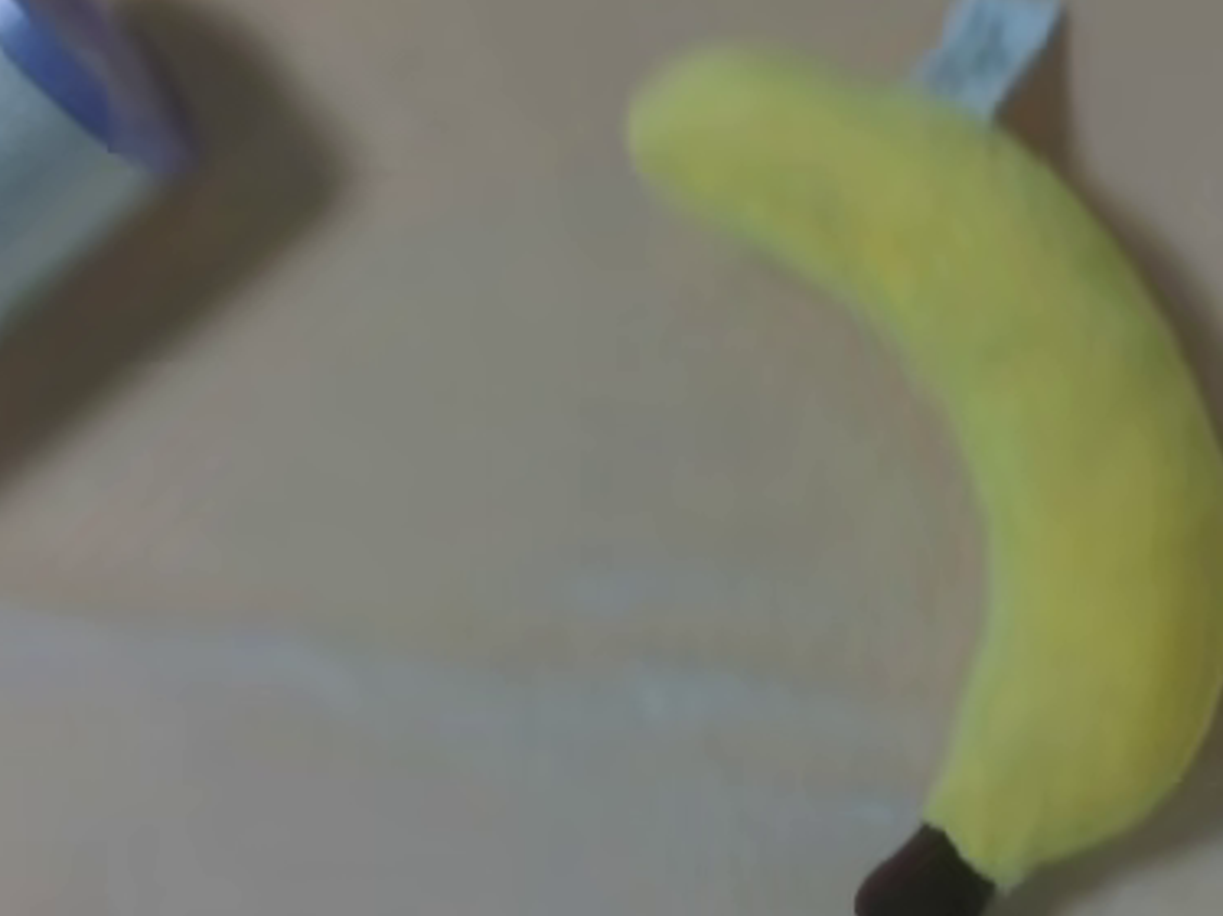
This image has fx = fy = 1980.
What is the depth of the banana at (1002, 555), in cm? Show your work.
Physical size ≈ 14.4 cm
Edge pixels: (864, 85), (1089, 848)
Size in pixels = √((1089 - 864)² + (848 - 85)²) = 795 px
Distance from the camera = focal length × physical size / size in pixels = 1980 × 14.4 / 795 = 35.9 cm
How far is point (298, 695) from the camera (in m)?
0.399
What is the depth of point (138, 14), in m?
0.409
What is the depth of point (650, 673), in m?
0.391
